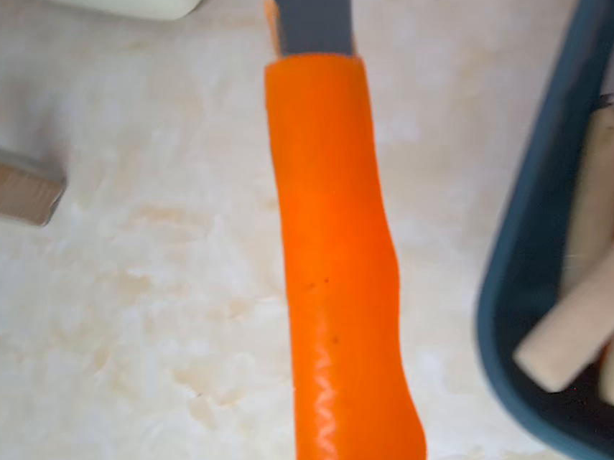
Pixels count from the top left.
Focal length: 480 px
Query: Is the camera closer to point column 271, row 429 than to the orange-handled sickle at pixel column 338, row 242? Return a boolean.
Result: false
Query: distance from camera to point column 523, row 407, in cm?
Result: 19.7 cm
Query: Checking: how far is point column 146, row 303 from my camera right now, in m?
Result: 0.385 m
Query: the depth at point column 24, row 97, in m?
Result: 0.486 m
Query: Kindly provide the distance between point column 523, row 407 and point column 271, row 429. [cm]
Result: 17.9 cm
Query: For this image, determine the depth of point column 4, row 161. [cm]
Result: 40.6 cm
